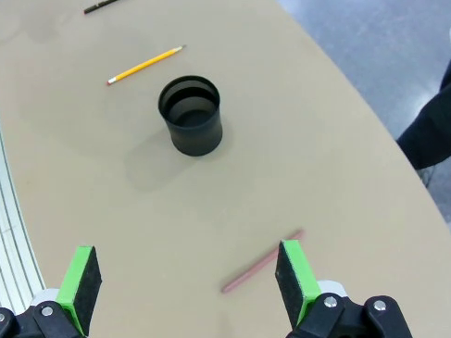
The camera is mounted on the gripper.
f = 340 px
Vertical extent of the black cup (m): 0.095
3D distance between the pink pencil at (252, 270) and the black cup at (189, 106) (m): 0.255
